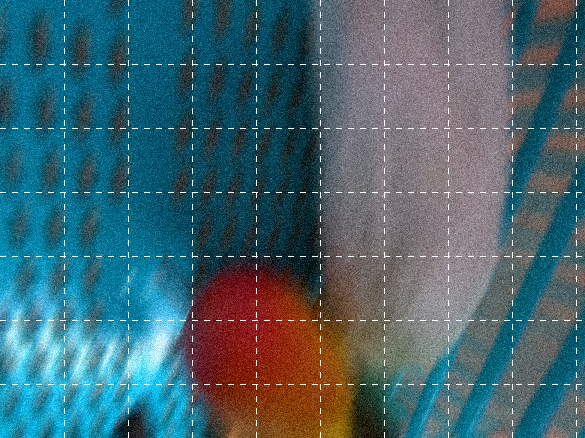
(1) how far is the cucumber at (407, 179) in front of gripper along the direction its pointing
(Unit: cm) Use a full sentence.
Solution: The cucumber at (407, 179) lies ahead of the gripper tips, along the gripper axis, by 0.8 centimetres.
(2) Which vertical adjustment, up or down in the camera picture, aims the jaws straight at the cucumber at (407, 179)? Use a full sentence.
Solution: To point right at the cucumber at (407, 179), the image-frame shift for the gripper is up.
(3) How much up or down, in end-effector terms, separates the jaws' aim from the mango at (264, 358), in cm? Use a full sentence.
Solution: The end-effector-frame vertical offset from the gripper line to the mango at (264, 358) comes out to 2.7 centimetres up.
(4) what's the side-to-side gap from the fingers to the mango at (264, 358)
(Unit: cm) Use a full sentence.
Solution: To line the gripper up with the mango at (264, 358), it needs to move 0.4 centimetres to the right.
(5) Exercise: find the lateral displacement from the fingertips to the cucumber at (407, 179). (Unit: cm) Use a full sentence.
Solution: I need to move sideways to line up with the cucumber at (407, 179), and the move is 3.9 centimetres to the right.
